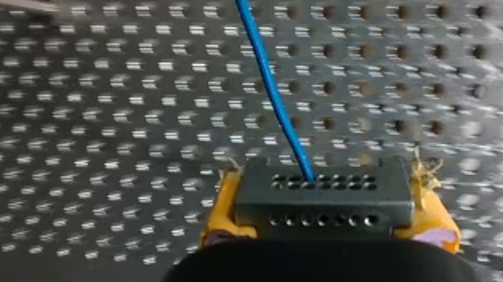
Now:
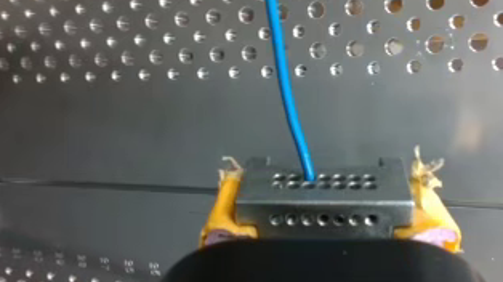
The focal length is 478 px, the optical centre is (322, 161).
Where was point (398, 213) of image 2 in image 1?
moved
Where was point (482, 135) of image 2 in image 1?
out of view
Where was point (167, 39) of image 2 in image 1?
out of view
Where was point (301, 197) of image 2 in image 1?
moved
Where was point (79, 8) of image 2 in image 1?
out of view
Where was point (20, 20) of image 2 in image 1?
out of view
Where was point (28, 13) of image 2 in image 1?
out of view
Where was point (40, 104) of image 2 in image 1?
out of view
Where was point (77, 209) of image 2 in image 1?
out of view
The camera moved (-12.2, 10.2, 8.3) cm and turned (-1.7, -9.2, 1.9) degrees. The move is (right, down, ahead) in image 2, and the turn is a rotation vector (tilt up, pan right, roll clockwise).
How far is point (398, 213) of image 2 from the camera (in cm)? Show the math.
In image 1: it moved, so can't triangulate
Estimated depth ≈ 11.2 cm
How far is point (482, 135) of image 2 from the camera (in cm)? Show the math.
In image 1: out of view, so can't triangulate
Estimated depth ≈ 23.7 cm
